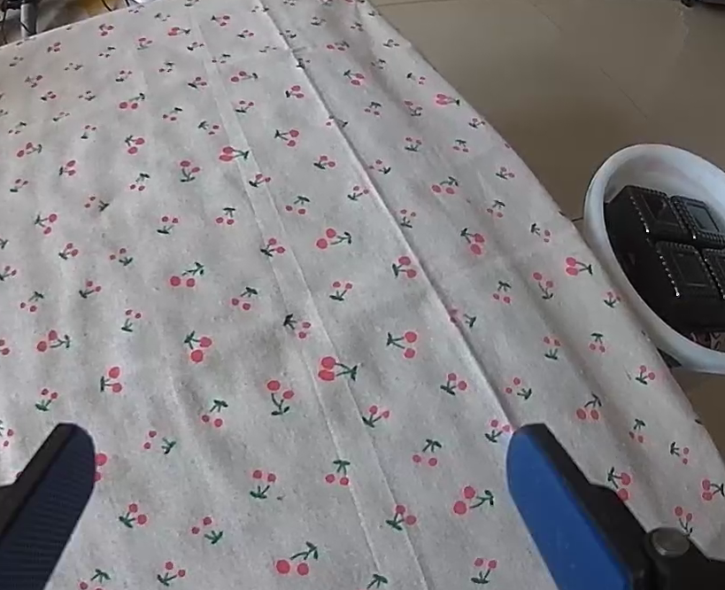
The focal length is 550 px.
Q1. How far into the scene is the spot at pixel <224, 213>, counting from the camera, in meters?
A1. I'd estimate 0.295 meters.

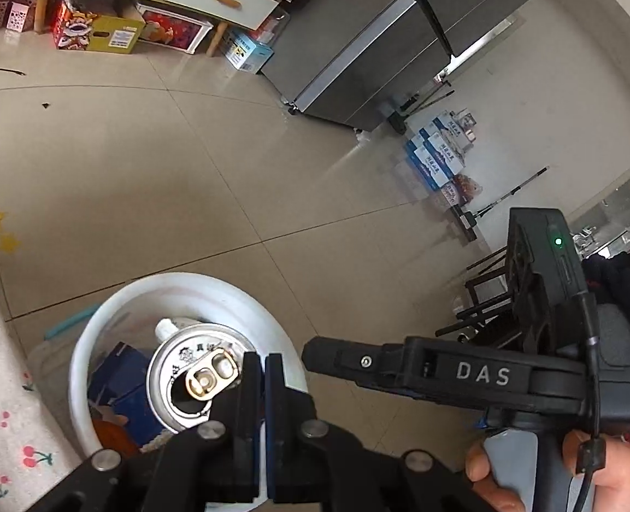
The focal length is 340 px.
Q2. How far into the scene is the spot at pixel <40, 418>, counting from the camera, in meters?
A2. I'd estimate 0.118 meters.

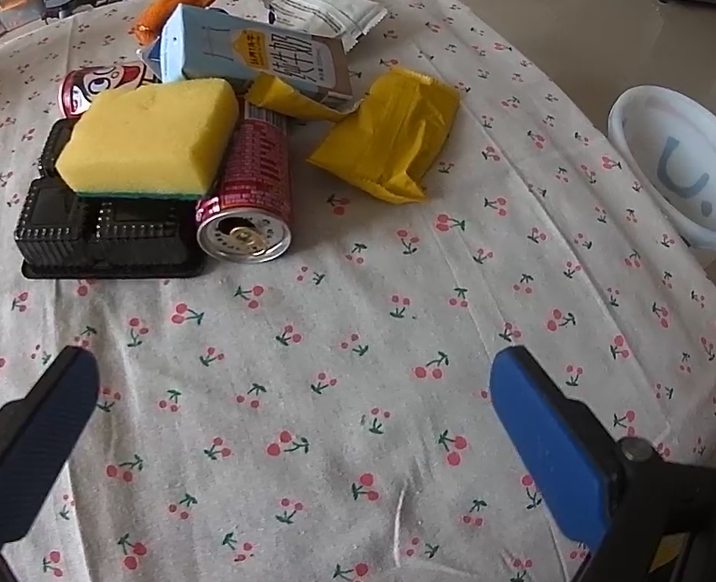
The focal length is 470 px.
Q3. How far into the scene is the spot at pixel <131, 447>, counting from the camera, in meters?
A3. I'd estimate 0.200 meters.

